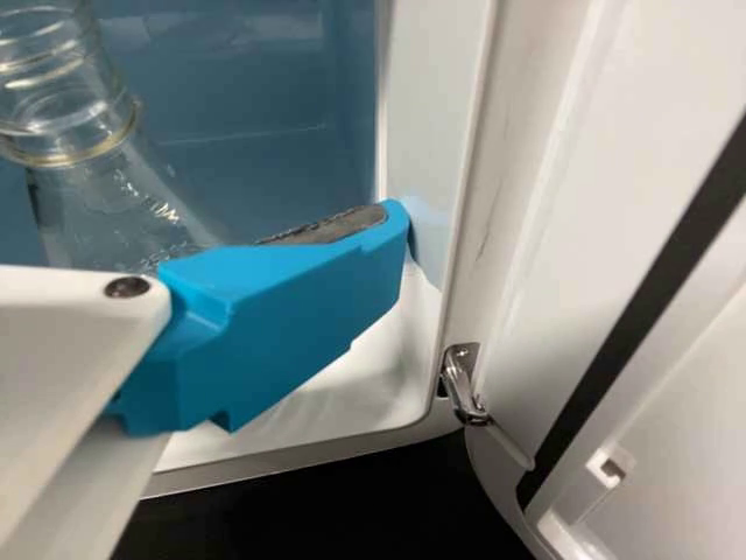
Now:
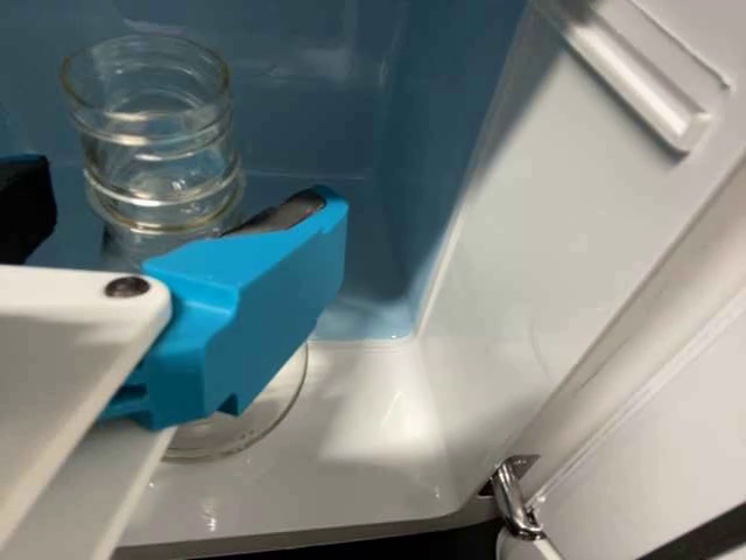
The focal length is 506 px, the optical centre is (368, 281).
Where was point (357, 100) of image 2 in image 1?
[304, 52]
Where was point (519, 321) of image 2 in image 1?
[428, 208]
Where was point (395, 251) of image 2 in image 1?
[358, 193]
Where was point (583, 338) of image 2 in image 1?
[457, 195]
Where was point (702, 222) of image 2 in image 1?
[507, 35]
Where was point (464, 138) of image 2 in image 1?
[375, 50]
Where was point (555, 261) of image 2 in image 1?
[436, 133]
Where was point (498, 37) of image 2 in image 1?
out of view
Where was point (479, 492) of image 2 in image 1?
[437, 393]
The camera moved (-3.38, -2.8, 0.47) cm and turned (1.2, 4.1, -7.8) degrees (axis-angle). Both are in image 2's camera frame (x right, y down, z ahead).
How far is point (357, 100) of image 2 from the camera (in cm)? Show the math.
In image 1: (304, 52)
Lens distortion: small
Without the rotation = (304, 52) rotated by (-1.2, -4.1, 7.8) degrees = (299, 54)
Disparity in x = 299 − 357 = -58 px
Pixels from centre = 299 − 368 = -69 px
Depth = (focal length × move right − pixels from centre × move ahead) / disparity = (506 × (-3.38) − (-69) × 0.47) / (-58) = (-1710.28 − (-32.43)) / (-58) = -1677.85 / (-58) = 28.9 cm
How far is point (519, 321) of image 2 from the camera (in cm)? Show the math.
In image 1: (428, 208)
Lens distortion: small
Without the rotation = (428, 208) rotated by (-1.2, -4.1, 7.8) degrees = (400, 225)
Disparity in x = 400 − 519 = -119 px
Pixels from centre = 400 − 368 = 32 px
Depth = (focal length × move right − pixels from centre × move ahead) / disparity = (506 × (-3.38) − 32 × 0.47) / (-119) = (-1710.28 − 15.04) / (-119) = -1725.32 / (-119) = 14.5 cm
